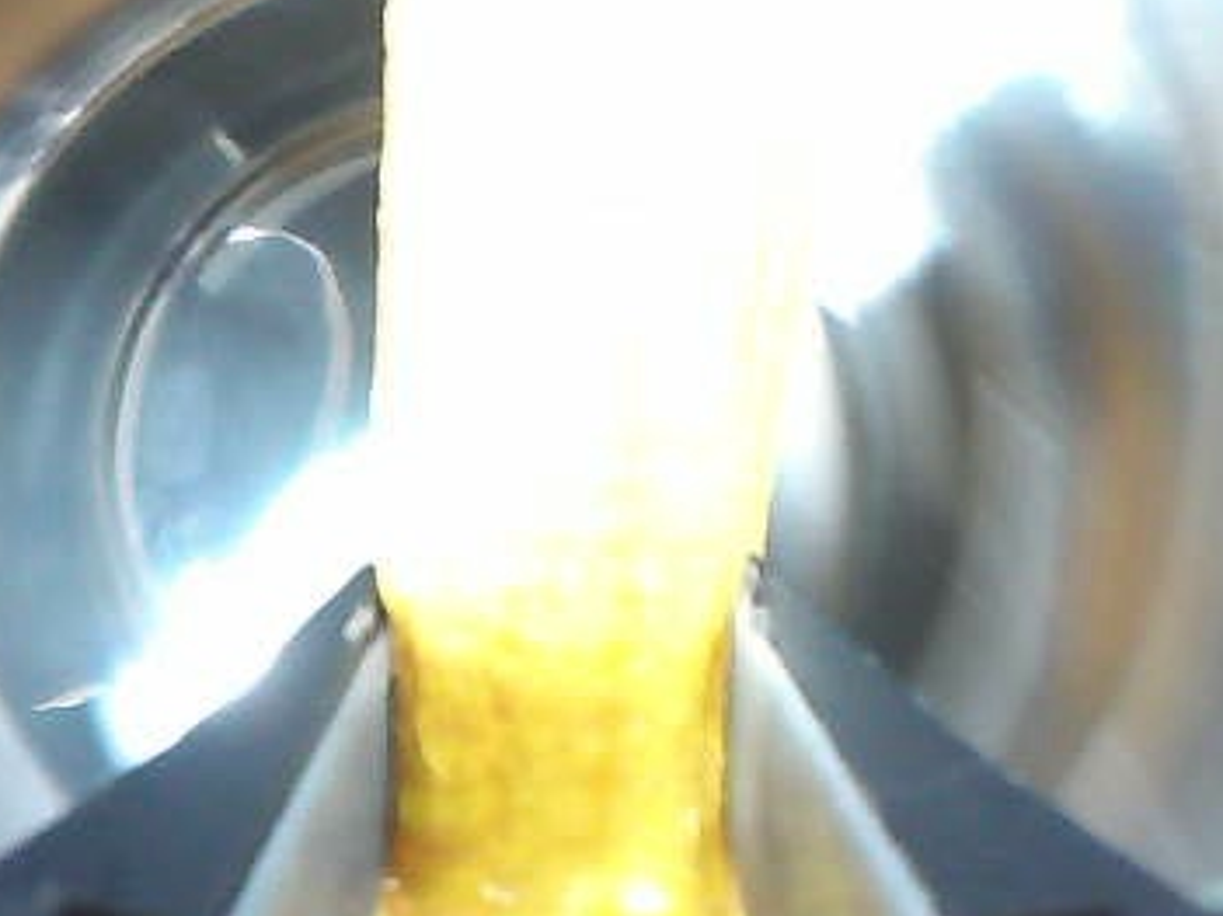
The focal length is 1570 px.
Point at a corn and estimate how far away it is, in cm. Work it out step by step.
Position in the image: (569, 346)
Edges: (390, 439), (773, 453)
Size in pixels = sqrt((773 - 390)^2 + (453 - 439)^2) = 383 px
Actual size ≈ 3.0 cm
Distance from the camera = focal length * actual size / size in pixels = 1570 * 3.0 / 383 = 12.3 cm
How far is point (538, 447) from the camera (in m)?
0.12
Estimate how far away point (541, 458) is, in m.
0.12
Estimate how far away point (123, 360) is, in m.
0.28
